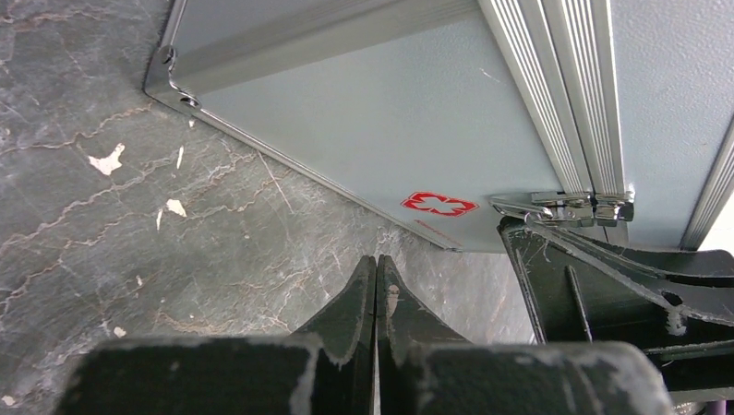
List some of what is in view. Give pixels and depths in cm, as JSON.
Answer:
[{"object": "latch", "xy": [575, 206], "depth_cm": 17.0}]

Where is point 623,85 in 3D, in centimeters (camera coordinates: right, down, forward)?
(6.4, -3.1, 9.7)

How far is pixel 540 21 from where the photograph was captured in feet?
0.270

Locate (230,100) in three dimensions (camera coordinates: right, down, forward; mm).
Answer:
(-45, -35, 134)

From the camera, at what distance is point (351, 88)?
0.119m

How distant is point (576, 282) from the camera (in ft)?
0.622

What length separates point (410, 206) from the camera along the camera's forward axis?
21.7cm

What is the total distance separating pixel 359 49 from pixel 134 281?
98mm

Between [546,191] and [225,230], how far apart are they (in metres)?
0.133

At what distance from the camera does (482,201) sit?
0.195 m

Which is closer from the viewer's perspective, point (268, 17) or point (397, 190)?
point (268, 17)

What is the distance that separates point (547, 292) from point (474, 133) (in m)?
0.107

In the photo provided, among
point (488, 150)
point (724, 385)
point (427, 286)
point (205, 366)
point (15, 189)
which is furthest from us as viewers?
point (427, 286)

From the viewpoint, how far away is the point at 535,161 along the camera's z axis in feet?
0.475

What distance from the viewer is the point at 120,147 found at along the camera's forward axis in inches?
4.89

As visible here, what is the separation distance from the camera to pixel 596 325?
194 millimetres

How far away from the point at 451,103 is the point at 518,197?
8.3 cm

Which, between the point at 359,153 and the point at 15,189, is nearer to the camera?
the point at 15,189
